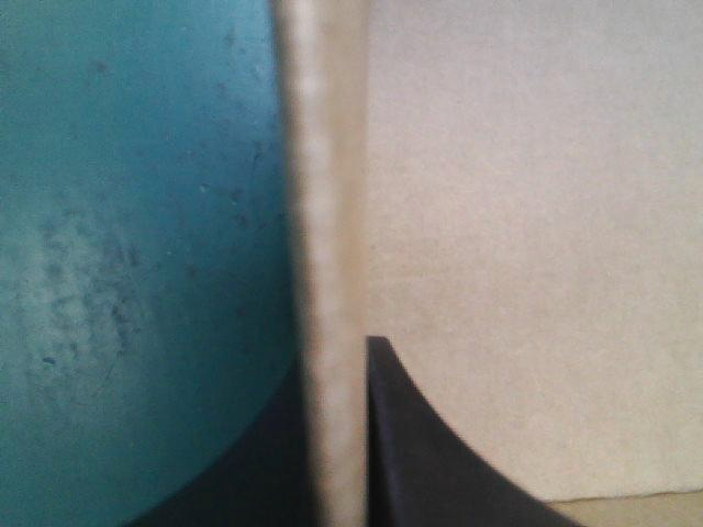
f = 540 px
* **camera-to-pixel (205, 484) distance (m):** 0.066
* **camera-to-pixel (44, 184) distance (m):** 0.166
* **camera-to-pixel (487, 484) distance (m):** 0.067
